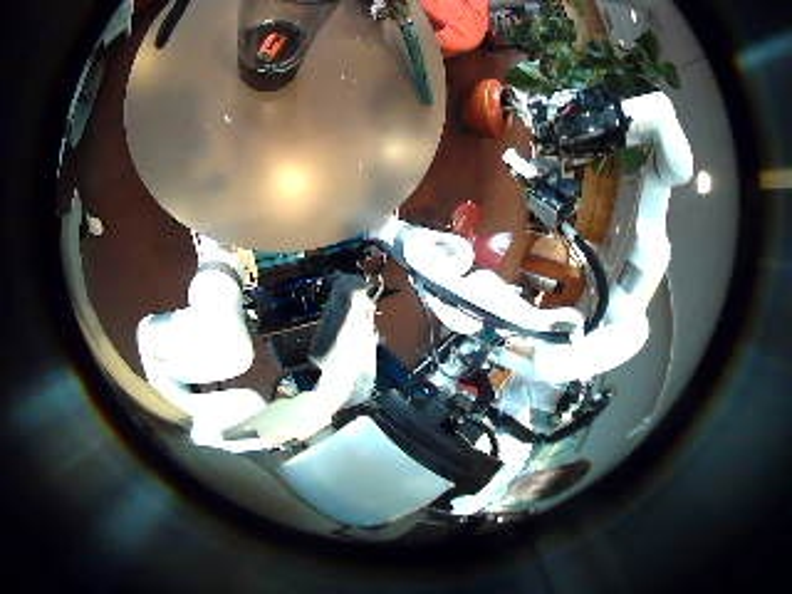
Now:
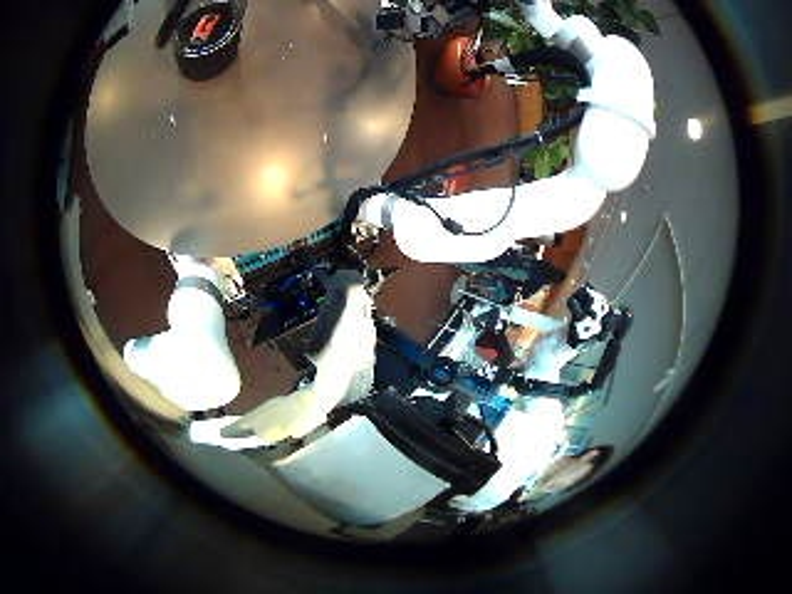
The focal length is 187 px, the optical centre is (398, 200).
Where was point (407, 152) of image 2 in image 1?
[424, 182]
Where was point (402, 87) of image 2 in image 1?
[431, 125]
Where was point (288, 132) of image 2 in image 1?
[330, 152]
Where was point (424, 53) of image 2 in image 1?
[454, 91]
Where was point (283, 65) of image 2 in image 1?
[335, 91]
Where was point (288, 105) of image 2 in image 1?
[334, 128]
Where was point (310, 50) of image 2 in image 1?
[360, 82]
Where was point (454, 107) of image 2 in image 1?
[473, 145]
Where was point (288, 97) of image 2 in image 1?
[335, 122]
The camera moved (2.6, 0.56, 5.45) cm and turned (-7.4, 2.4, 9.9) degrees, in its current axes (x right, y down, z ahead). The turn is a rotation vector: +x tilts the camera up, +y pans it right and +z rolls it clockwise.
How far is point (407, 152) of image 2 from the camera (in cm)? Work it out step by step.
Same point in image 1: (424, 182)
Lens distortion: small
Corrected for the turn = (424, 182) rotated by (7.4, -2.4, -9.9) degrees = (411, 154)
Disparity in x = 411 - 407 = 4 px, too small to triangulate
Depth by eye ~ 164.1 cm
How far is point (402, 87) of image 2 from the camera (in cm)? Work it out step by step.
Same point in image 1: (431, 125)
Lens distortion: too large to triangulate
Depth by eye ~ 50.7 cm
